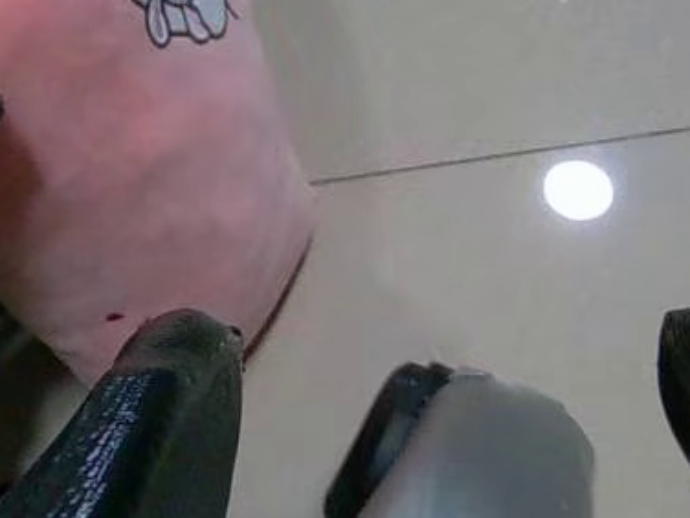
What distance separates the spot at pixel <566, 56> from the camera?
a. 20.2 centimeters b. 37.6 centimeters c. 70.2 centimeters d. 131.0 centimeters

c

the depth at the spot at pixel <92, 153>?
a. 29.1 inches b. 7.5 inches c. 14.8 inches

c

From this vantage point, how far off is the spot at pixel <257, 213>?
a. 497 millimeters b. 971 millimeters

a

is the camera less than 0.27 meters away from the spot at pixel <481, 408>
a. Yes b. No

a

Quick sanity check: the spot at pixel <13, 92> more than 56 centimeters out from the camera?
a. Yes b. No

b

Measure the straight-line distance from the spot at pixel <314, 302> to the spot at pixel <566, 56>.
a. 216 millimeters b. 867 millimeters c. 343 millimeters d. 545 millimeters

c

